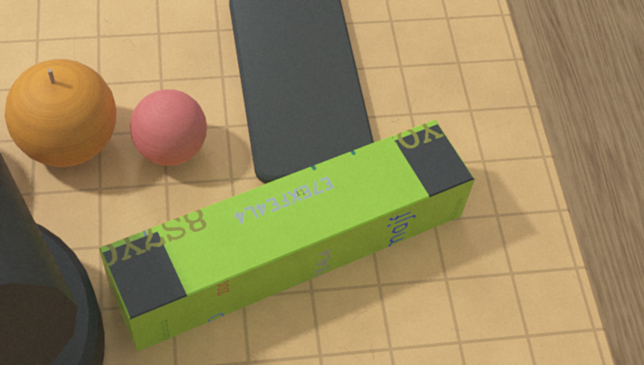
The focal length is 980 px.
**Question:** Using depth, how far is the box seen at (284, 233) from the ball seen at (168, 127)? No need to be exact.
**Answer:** approximately 91 millimeters

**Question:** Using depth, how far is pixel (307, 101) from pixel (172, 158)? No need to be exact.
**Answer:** approximately 92 millimeters

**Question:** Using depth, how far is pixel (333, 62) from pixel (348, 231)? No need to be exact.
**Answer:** approximately 139 millimeters

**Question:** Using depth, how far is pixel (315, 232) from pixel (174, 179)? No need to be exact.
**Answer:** approximately 104 millimeters

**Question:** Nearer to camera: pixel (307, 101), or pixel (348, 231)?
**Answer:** pixel (348, 231)

